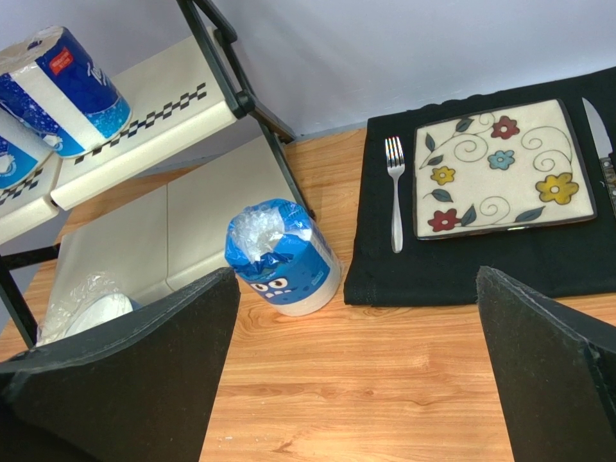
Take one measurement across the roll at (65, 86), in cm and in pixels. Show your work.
True size ~ 10.2 cm
Edge pixels: (23, 122), (94, 62)
Apparent size = sqrt((94 - 23)**2 + (122 - 62)**2) = 93 px
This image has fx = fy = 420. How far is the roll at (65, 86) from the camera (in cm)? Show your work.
Distance from the camera = focal length * true size / apparent size = 420 * 10.2 / 93 = 46.1 cm
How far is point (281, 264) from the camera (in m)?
0.452
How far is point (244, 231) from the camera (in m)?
0.479
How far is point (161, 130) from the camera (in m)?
0.470
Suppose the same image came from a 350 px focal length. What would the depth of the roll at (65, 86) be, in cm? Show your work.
Distance from the camera = focal length * true size / apparent size = 350 * 10.2 / 93 = 38.4 cm
